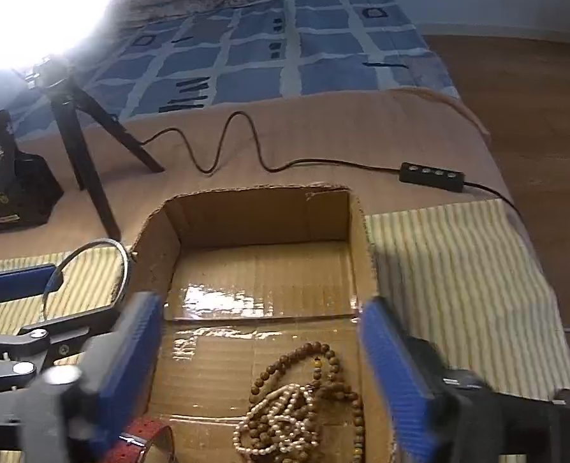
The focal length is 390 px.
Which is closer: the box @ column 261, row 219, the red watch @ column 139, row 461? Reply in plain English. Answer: Of the box @ column 261, row 219 and the red watch @ column 139, row 461, the camera is closer to the red watch.
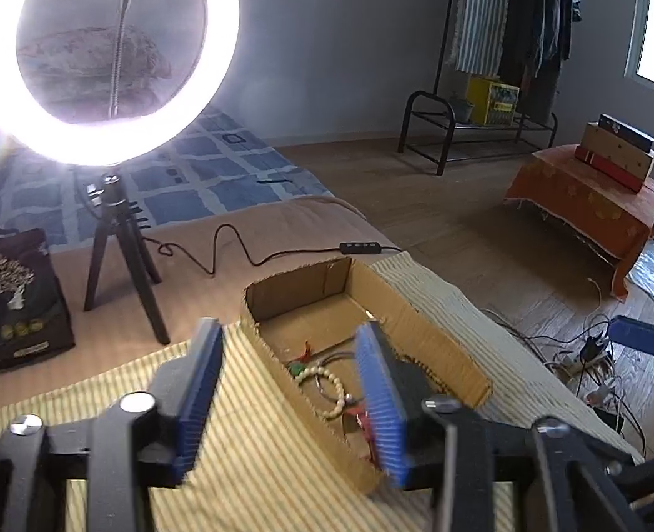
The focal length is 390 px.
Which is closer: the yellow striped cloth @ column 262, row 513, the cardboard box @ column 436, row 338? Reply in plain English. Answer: Of the yellow striped cloth @ column 262, row 513 and the cardboard box @ column 436, row 338, the camera is closer to the yellow striped cloth.
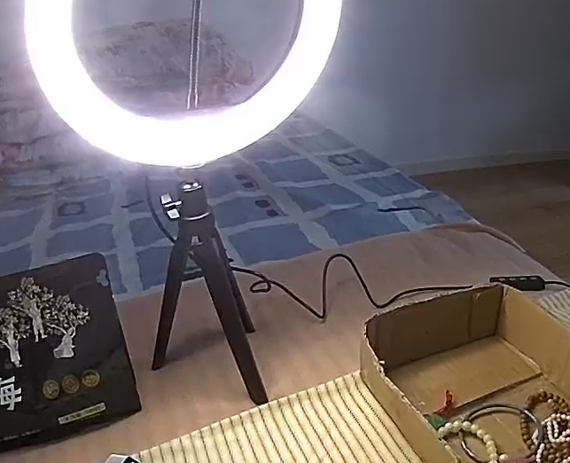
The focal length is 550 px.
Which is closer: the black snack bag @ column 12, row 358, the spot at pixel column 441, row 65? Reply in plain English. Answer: Of the black snack bag @ column 12, row 358 and the spot at pixel column 441, row 65, the camera is closer to the black snack bag @ column 12, row 358.
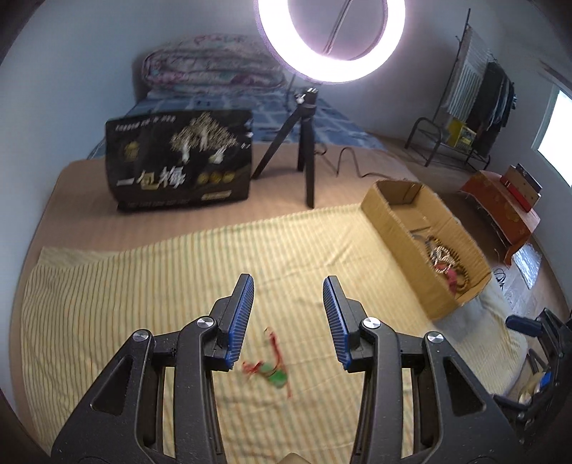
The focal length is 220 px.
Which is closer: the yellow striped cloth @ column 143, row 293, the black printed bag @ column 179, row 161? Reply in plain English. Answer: Of the yellow striped cloth @ column 143, row 293 and the black printed bag @ column 179, row 161, the camera is closer to the yellow striped cloth.
